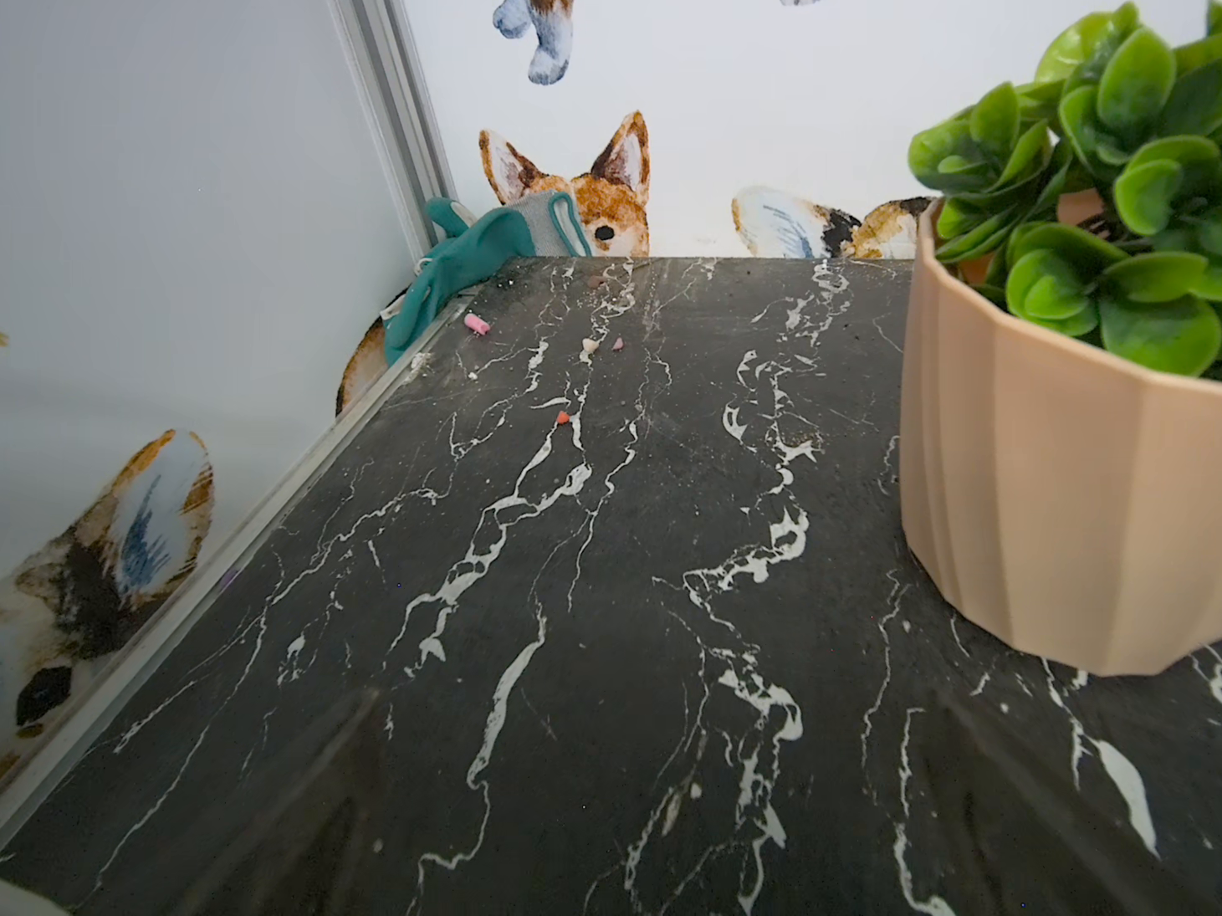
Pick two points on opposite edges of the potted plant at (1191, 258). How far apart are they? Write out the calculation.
True size: about 15.6 cm
Endpoints: (1191, 43), (1191, 649)
Size in pixels = 649 - 43 = 606 px
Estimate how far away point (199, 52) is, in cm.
30.9
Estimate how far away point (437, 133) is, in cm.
46.7
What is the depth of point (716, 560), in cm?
23.9
